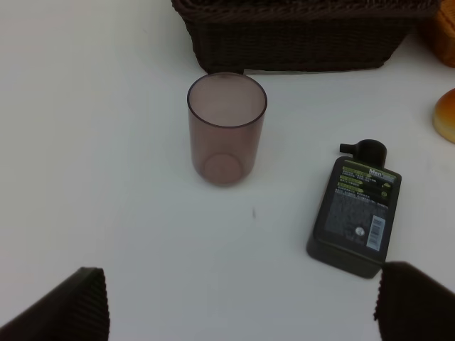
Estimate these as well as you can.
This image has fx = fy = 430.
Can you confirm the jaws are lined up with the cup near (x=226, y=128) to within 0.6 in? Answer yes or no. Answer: no
